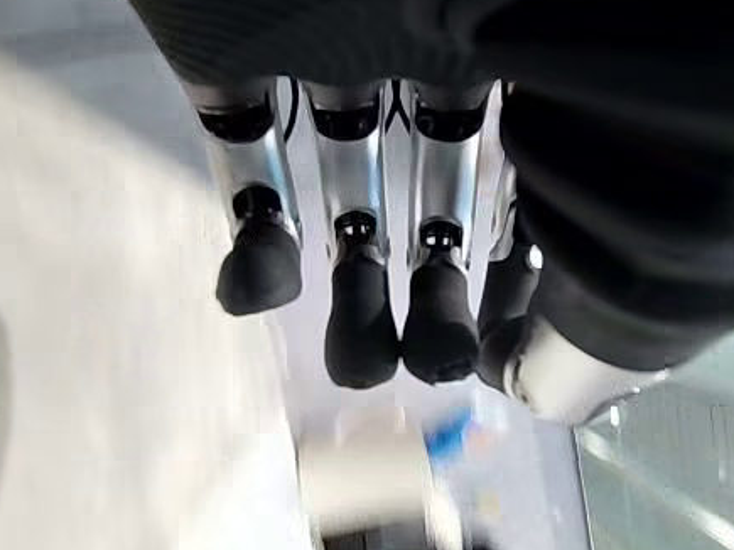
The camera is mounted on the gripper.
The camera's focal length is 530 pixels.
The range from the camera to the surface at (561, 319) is 8.1 centimeters.
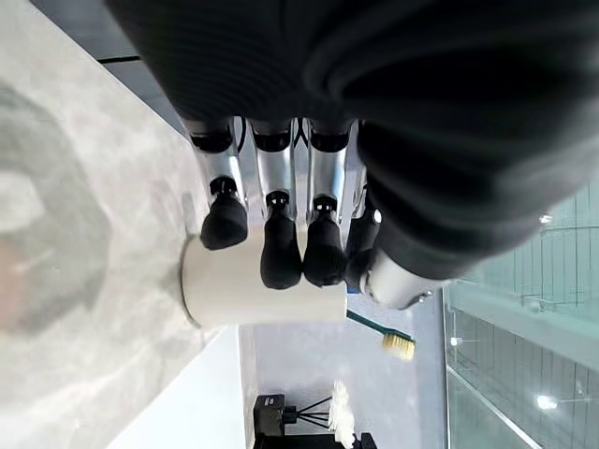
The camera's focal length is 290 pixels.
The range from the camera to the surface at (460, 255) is 7.1 centimeters.
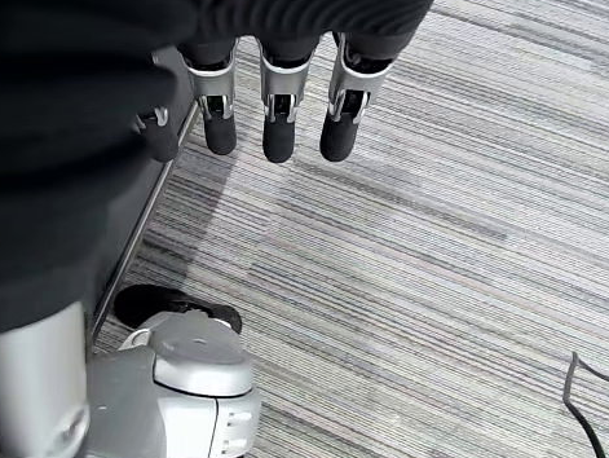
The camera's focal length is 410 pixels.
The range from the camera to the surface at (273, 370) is 59.1 centimeters.
